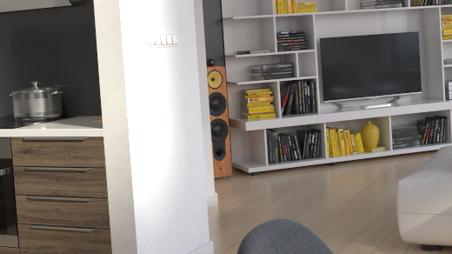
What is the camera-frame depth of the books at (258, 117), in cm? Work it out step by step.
Opposite edges: (245, 118), (276, 115)
True size across the line of sight ≈ 29.3 cm
Size in the image = √((276 - 245)² + (118 - 115)²) = 31 px
Focal length ≈ 770 px
Depth = focal length × true size / size in the image = 770 × 29.3 / 31 = 727.8 cm
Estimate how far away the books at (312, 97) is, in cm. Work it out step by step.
Opposite edges: (311, 80), (313, 113)
True size across the line of sight ≈ 31.5 cm
Size in the image = √((313 - 311)² + (113 - 80)²) = 33 px
Depth = focal length × true size / size in the image = 770 × 31.5 / 33 = 735.0 cm
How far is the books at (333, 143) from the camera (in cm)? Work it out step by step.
Opposite edges: (331, 128), (335, 157)
True size across the line of sight ≈ 27.8 cm
Size in the image = √((335 - 331)² + (157 - 128)²) = 29 px
Depth = focal length × true size / size in the image = 770 × 27.8 / 29 = 738.1 cm
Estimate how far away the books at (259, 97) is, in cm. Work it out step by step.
Opposite edges: (244, 97), (273, 97)
True size across the line of sight ≈ 27.0 cm
Size in the image = 273 - 244 = 29 px
Depth = focal length × true size / size in the image = 770 × 27.0 / 29 = 716.9 cm
